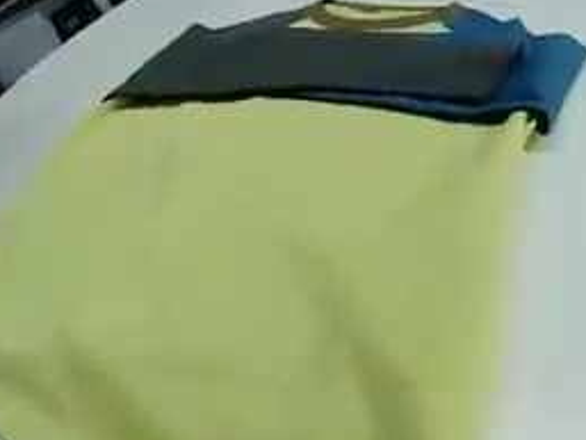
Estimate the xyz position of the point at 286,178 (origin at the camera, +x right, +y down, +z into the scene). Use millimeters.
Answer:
(-4, -20, 238)

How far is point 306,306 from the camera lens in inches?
6.80

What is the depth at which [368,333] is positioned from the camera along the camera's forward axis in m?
0.153

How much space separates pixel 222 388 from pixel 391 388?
0.059m

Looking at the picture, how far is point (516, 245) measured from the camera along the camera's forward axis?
179mm

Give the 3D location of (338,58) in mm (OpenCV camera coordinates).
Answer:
(28, -116, 329)

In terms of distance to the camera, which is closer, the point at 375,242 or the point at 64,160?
the point at 375,242

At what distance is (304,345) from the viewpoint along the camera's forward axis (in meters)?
0.160

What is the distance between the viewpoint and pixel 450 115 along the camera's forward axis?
249 mm

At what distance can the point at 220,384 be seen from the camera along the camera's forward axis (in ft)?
0.518

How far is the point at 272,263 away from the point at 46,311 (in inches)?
4.69

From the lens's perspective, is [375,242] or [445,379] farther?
[375,242]

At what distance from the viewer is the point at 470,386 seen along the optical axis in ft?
0.416

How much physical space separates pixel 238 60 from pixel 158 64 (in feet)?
0.264

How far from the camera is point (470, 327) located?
14.2 cm

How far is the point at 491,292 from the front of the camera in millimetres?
150

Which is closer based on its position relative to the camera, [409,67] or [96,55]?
[409,67]

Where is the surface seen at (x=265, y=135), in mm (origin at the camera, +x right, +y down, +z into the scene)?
(-16, -49, 275)

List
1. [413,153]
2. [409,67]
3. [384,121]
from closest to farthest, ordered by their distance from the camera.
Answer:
[413,153], [384,121], [409,67]

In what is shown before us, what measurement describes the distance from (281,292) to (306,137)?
111 millimetres

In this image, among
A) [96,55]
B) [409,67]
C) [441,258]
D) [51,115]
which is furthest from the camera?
[96,55]

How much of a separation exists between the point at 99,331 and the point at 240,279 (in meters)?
0.067

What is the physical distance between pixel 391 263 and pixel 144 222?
5.28 inches
